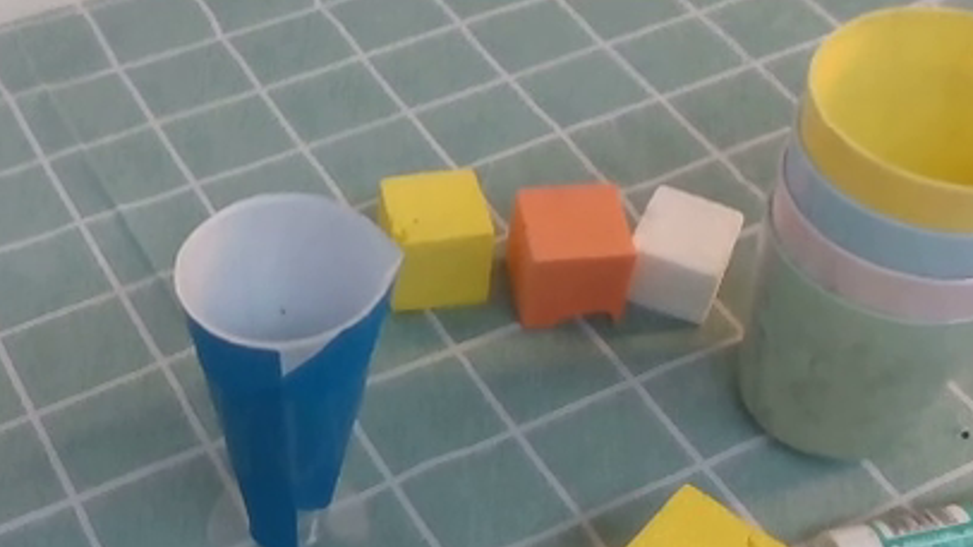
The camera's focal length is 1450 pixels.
How must the pink cup located at <880, 284> translate in the camera frame (left/right, up/down, forward/back) to arrive where the white cube located at <684, 253> is?
[A] right by 29 millimeters / up by 17 millimeters / forward by 101 millimeters [B] left by 29 millimeters / up by 17 millimeters / forward by 101 millimeters
[B] left by 29 millimeters / up by 17 millimeters / forward by 101 millimeters
Looking at this image, is the white cube located at <684, 253> too wide for a gripper whose fingers open to 20 millimeters?
[A] No [B] Yes
[B] Yes
To bring the white cube located at <684, 253> to the light blue cup located at <895, 233>, should the robot move it toward the left or the right side of the image?
[A] right [B] left
[A] right
